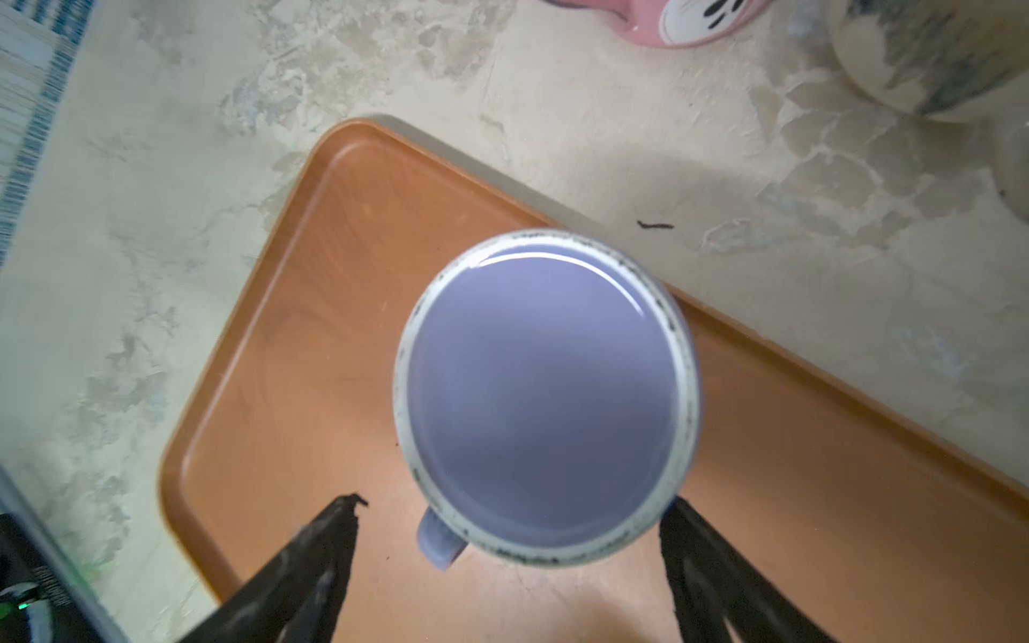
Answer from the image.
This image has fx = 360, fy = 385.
Q1. What's the range from the camera to the orange tray in centimeters? Reply in plain English.
A1. I'd say 12.9 centimeters.

Q2. What's the camera's distance to the lavender ceramic mug in centimeters? Reply in plain English.
A2. The lavender ceramic mug sits about 8.8 centimeters away.

Q3. Find the true width of the lavender ceramic mug. Give it in centimeters. Reply in plain English.
A3. Approximately 7.4 centimeters.

